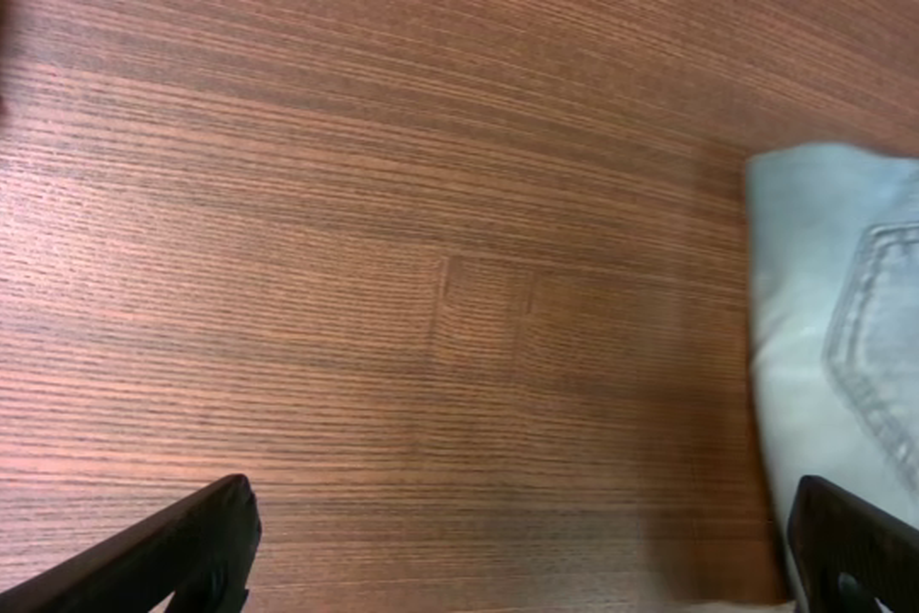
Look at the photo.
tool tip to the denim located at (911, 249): 11.6 inches
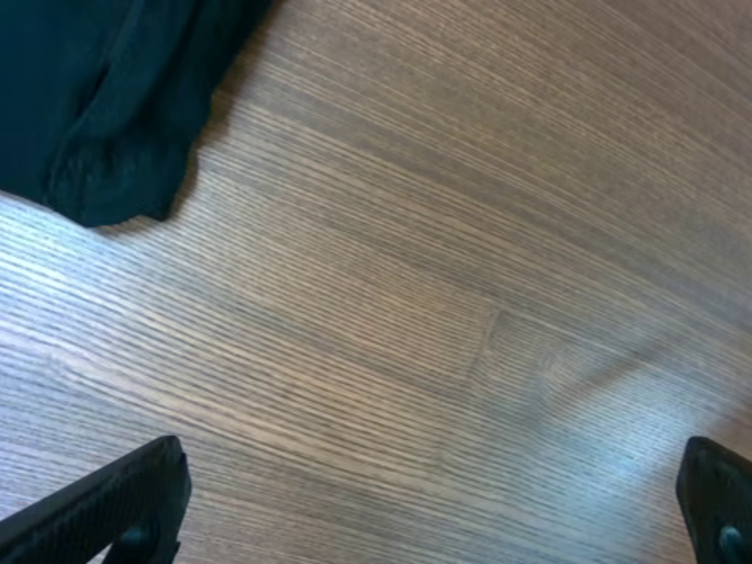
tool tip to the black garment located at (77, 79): 6.7 inches
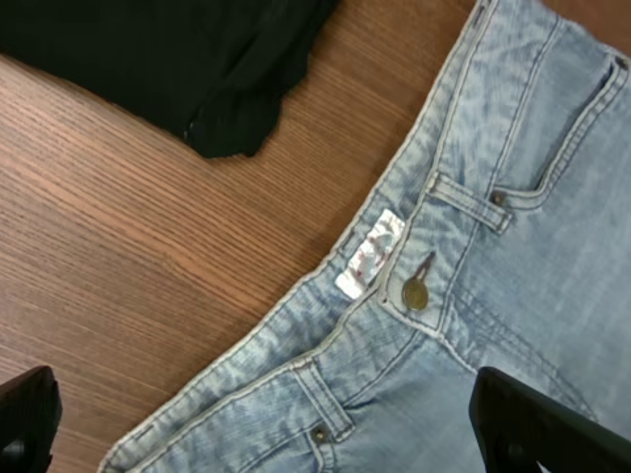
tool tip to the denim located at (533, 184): 9.2 inches
